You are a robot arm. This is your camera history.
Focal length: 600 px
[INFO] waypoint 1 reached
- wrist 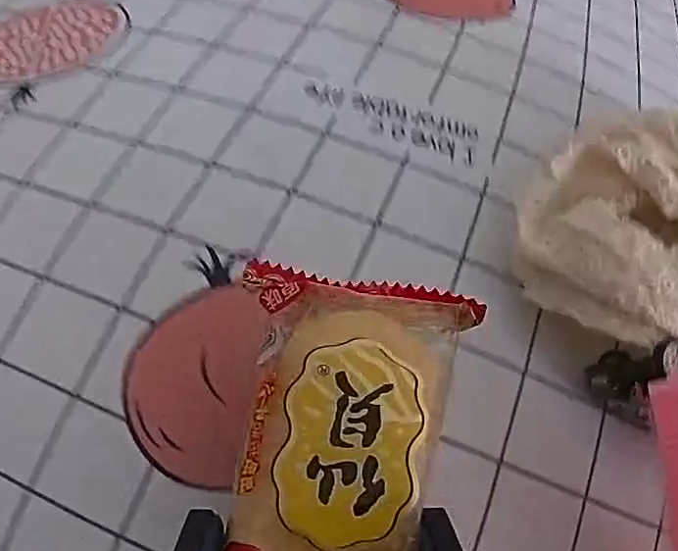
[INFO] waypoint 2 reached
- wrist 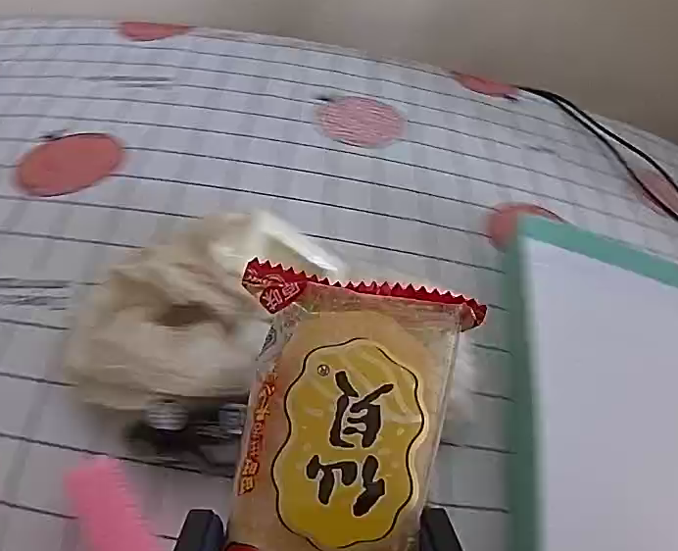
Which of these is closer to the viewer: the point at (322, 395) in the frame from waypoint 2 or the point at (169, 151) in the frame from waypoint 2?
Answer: The point at (322, 395) in the frame from waypoint 2.
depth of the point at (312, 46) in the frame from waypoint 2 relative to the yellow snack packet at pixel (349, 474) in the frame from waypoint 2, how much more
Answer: 39.5 cm.
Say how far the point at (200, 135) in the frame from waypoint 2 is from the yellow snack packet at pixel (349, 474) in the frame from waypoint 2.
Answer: 31.5 cm.
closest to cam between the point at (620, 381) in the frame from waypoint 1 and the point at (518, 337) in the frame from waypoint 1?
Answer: The point at (620, 381) in the frame from waypoint 1.
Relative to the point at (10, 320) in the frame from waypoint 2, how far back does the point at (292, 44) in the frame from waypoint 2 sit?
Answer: 24.4 cm.
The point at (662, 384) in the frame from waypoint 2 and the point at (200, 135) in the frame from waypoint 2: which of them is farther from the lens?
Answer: The point at (200, 135) in the frame from waypoint 2.
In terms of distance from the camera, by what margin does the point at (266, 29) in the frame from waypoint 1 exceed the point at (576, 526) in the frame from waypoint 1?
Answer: 8.7 cm.
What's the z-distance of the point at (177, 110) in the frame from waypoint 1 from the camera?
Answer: 21.1 cm.
